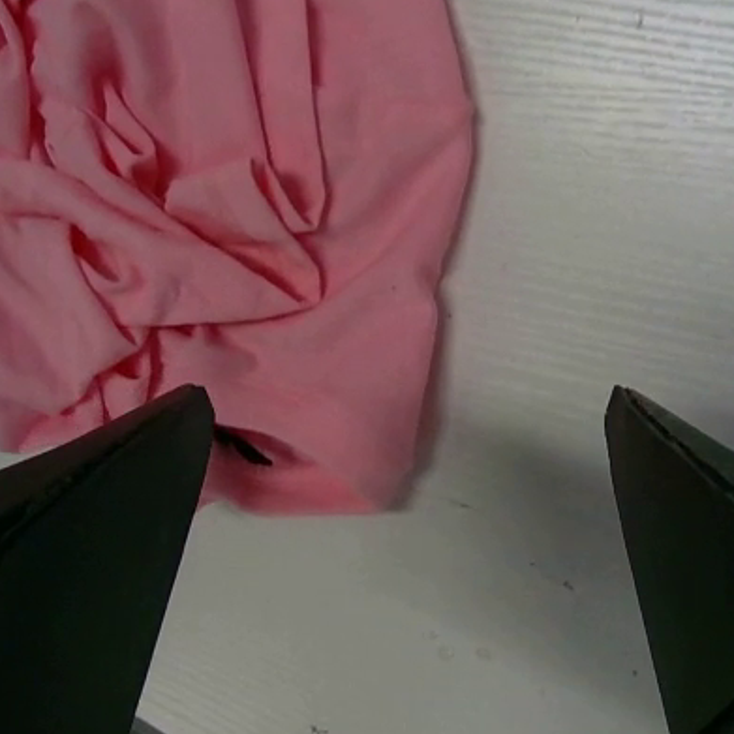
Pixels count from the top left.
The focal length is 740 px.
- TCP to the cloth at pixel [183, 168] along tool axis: 0.11 meters
